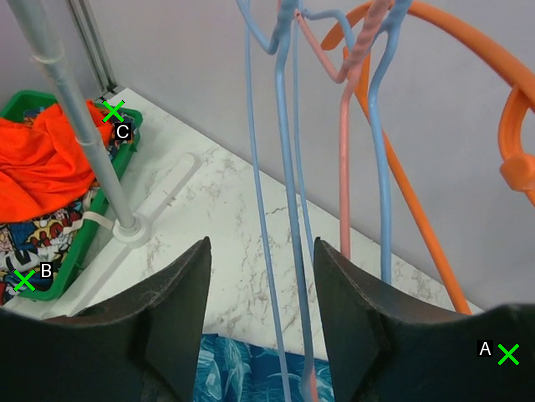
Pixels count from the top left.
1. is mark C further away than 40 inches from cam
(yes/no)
no
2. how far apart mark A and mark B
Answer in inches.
22.3
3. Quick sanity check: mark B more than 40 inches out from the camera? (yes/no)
no
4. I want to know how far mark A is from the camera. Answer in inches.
1.4
